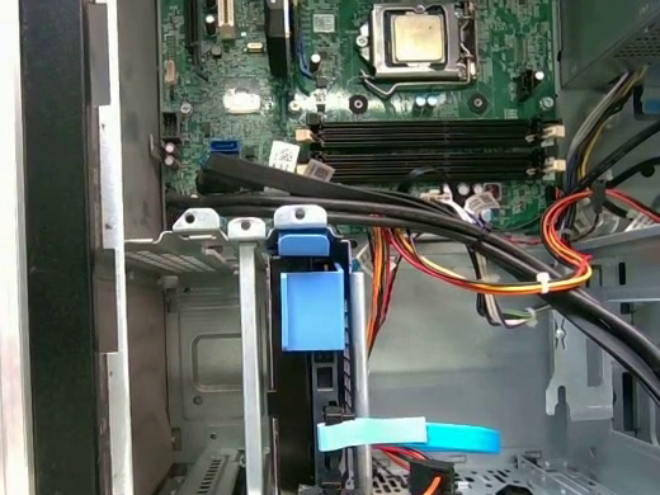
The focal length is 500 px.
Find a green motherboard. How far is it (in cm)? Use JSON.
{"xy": [221, 94], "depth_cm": 30.5}
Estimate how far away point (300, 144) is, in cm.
30.1
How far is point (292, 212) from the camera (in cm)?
16.5
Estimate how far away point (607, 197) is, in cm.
29.6
